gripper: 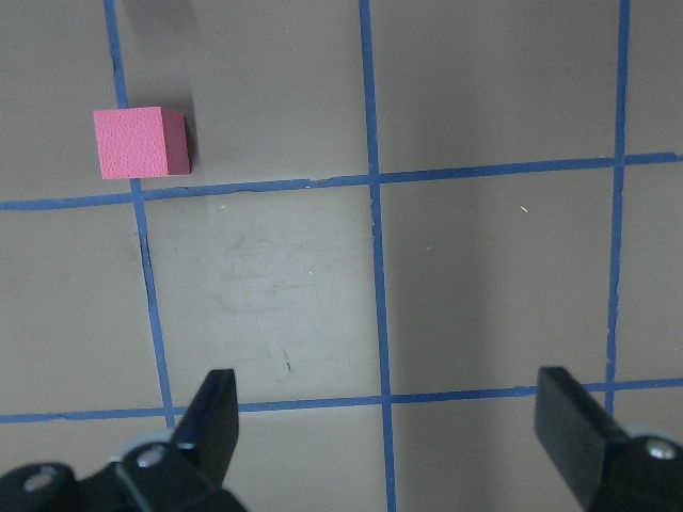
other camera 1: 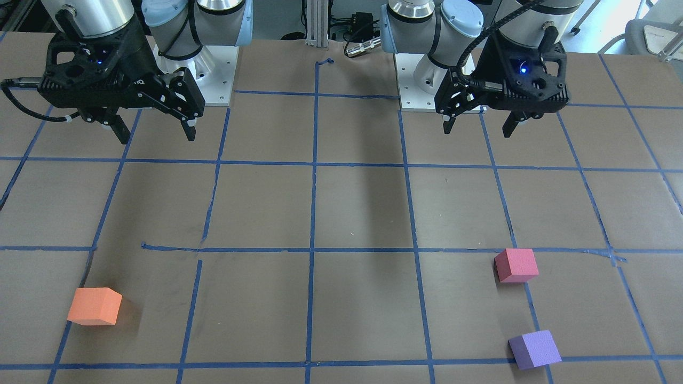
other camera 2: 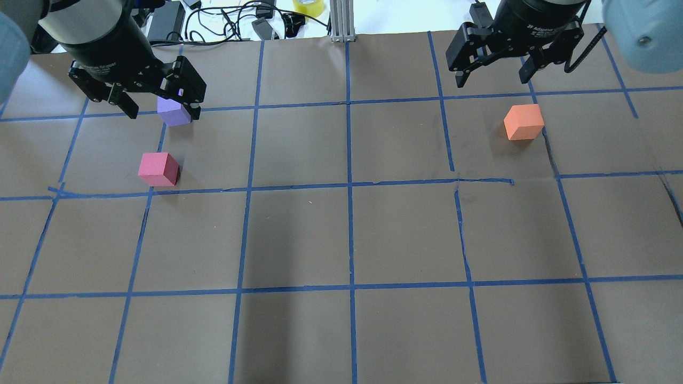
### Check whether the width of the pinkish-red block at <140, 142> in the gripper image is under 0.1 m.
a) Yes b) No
a)

